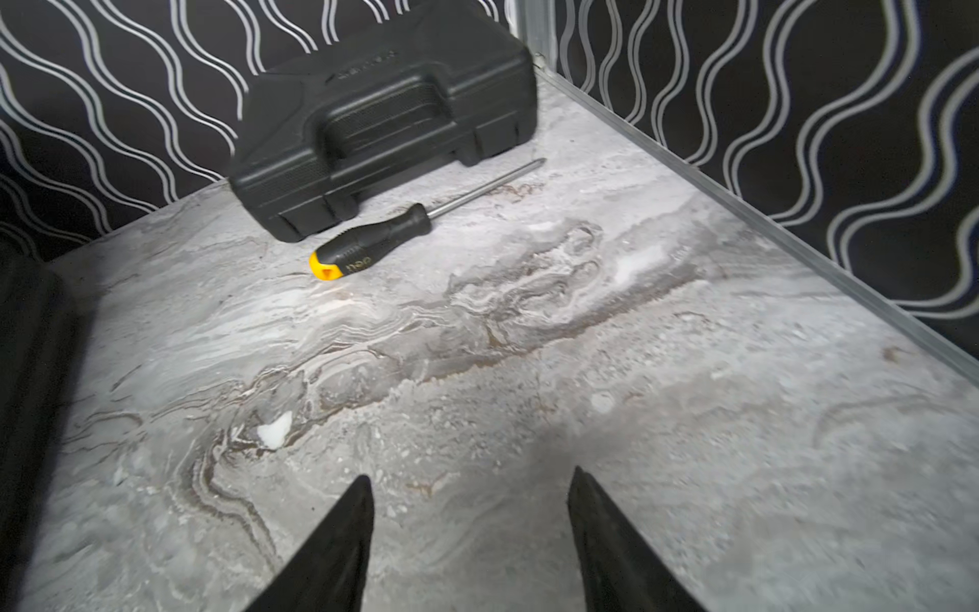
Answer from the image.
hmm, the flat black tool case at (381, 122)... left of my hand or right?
left

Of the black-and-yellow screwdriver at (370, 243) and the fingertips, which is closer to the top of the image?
the black-and-yellow screwdriver at (370, 243)

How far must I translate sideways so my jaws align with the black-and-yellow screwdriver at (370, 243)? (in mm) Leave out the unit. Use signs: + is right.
-78

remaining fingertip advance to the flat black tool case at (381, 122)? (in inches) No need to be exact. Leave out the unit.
9

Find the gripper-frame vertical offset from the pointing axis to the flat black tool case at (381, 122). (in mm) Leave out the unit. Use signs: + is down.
-86

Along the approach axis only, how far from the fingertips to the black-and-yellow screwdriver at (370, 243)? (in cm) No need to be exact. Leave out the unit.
17

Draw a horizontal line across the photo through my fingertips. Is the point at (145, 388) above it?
yes

